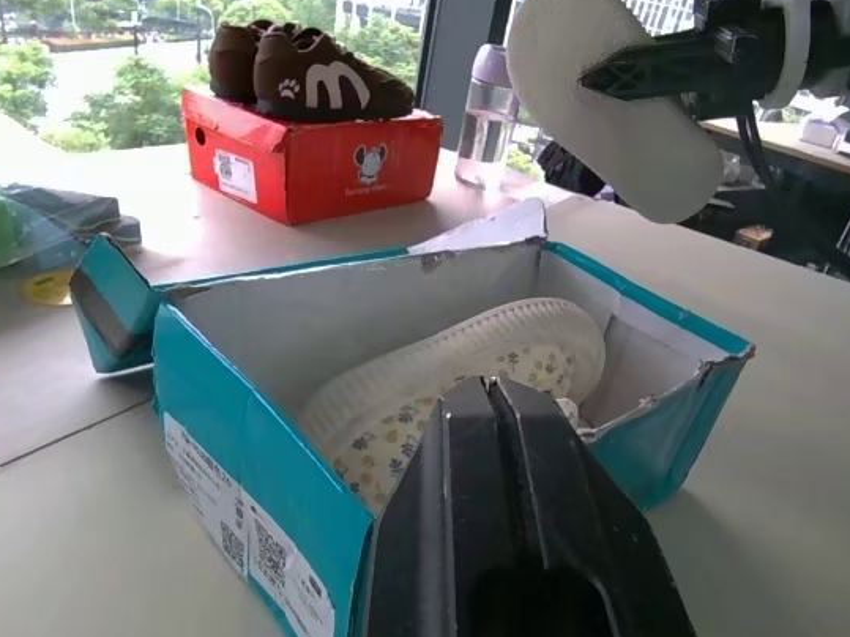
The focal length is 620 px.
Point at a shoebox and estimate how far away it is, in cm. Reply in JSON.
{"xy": [295, 171], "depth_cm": 50.5}
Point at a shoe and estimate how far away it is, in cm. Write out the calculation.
Position in the image: (308, 79)
Opposite edges: (334, 41), (334, 120)
Size in pixels = 120 - 41 = 79 px
Real size ≈ 6.4 cm
Distance from the camera = focal length · real size / size in pixels = 620 · 6.4 / 79 = 50.2 cm
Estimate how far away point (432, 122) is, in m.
0.609
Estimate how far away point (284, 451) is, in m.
0.171
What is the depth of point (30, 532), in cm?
22.9
